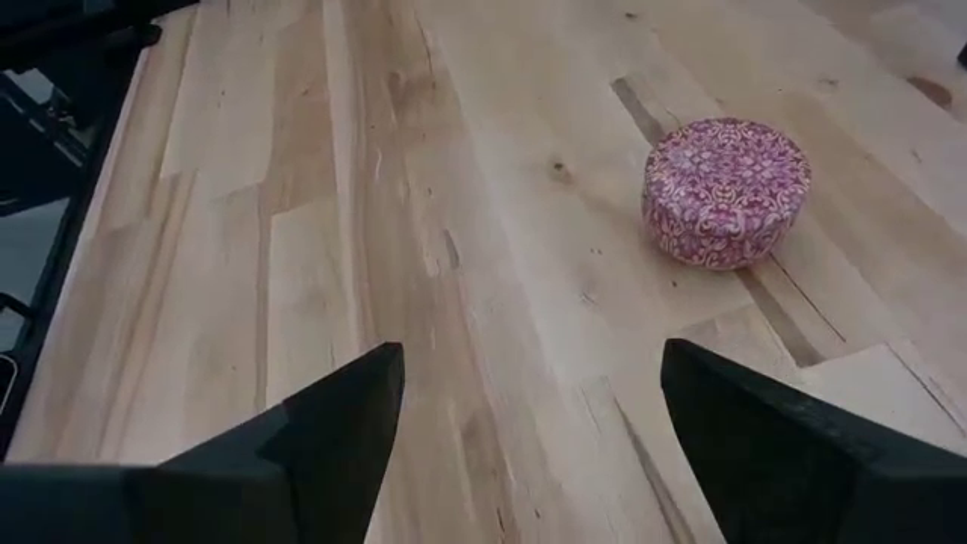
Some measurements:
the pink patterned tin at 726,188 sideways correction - 3.2 inches to the right
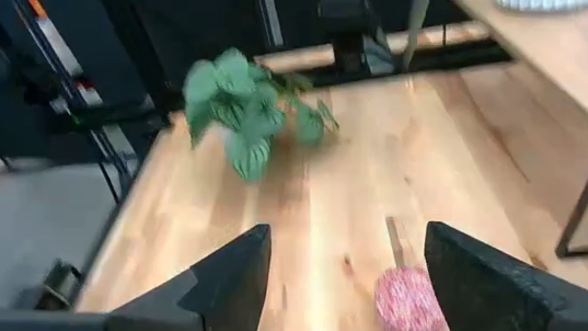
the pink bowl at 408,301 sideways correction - 2.7 inches to the right
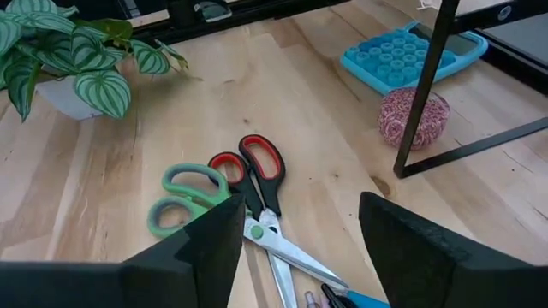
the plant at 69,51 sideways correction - 9.7 inches to the left
